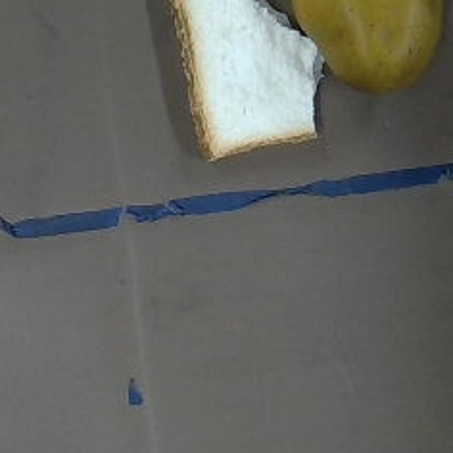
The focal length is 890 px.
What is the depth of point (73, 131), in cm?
46.8
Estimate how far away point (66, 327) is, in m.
0.475
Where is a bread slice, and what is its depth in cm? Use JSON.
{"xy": [250, 68], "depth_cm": 45.4}
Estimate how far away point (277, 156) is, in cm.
47.3
